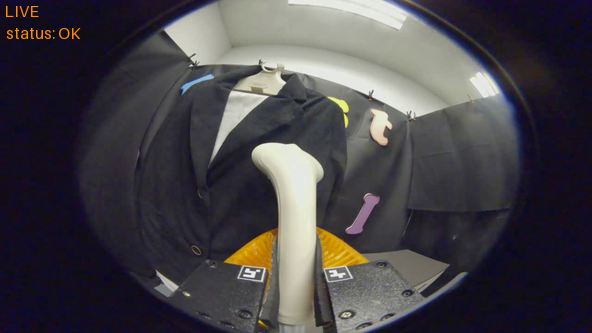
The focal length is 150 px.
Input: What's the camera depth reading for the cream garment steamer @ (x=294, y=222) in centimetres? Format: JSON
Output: {"estimate_cm": 10.8}
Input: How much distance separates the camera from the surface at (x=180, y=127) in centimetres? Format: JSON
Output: {"estimate_cm": 20.3}
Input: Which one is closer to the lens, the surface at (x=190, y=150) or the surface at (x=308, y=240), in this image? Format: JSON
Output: {"estimate": "surface at (x=308, y=240)"}
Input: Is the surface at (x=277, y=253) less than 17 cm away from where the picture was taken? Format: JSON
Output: {"estimate": true}
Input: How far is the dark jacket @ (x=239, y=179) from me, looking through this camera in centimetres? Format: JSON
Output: {"estimate_cm": 21.5}
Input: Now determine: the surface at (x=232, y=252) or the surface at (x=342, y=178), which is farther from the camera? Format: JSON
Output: {"estimate": "surface at (x=342, y=178)"}
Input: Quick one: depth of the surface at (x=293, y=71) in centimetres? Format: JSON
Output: {"estimate_cm": 82.1}
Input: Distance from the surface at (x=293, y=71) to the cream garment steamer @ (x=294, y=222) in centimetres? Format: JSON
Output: {"estimate_cm": 108.6}
